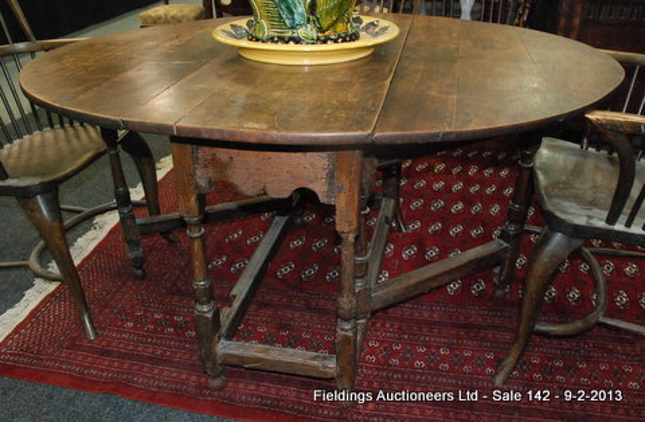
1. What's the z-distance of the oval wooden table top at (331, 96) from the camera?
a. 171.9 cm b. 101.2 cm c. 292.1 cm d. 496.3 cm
a
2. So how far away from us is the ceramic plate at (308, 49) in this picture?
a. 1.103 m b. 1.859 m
b
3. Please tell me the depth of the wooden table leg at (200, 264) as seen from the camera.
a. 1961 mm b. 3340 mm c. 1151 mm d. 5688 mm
a
